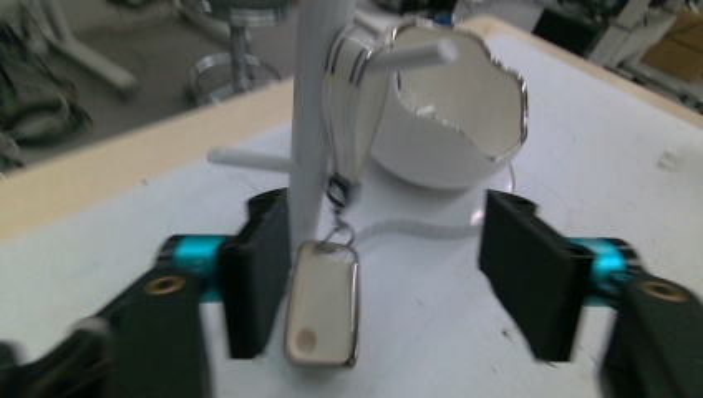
Q1. Quick one: depth of pixel (72, 315) (cm)? Round it.
A1. 19 centimetres

Q2. Measure how far pixel (425, 274) and pixel (72, 315) are from each other. (Unit: cm) Round it.
A2. 21 centimetres

Q3. At what distance from the camera does pixel (678, 93) appear (cm)? Round it.
A3. 252 centimetres

Q4. Quick one: depth of pixel (324, 35) (cm)? Round it.
A4. 13 centimetres

